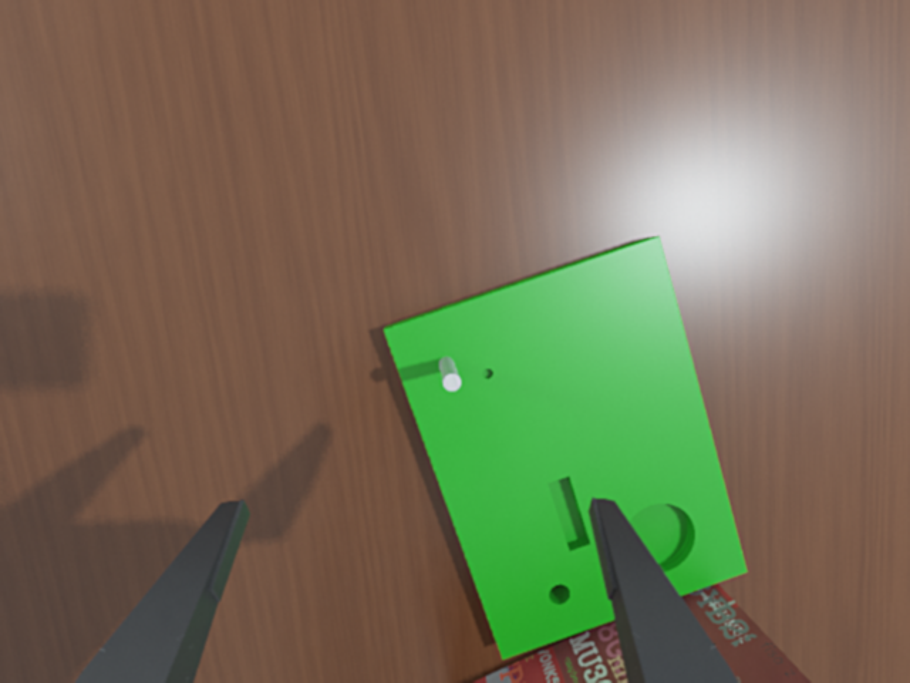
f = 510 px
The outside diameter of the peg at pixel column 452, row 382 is 0.7 centimeters.
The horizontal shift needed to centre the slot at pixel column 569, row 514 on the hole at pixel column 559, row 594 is 4.4 centimeters.
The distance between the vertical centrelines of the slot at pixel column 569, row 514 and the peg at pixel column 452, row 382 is 9.8 centimeters.
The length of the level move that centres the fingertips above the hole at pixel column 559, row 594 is 13.1 centimeters.
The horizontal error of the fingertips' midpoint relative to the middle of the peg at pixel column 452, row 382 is 1.8 centimeters.
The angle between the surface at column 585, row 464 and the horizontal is 0°.
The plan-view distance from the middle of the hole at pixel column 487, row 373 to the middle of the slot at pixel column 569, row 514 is 8.3 centimeters.
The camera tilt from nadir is 9°.
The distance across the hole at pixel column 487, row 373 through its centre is 0.5 centimeters.
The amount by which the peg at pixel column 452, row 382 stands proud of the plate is 3.9 centimeters.
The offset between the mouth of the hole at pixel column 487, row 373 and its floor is 0.4 centimeters.
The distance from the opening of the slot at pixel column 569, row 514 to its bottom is 0.8 centimeters.
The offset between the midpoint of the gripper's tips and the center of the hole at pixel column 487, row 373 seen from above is 3.4 centimeters.
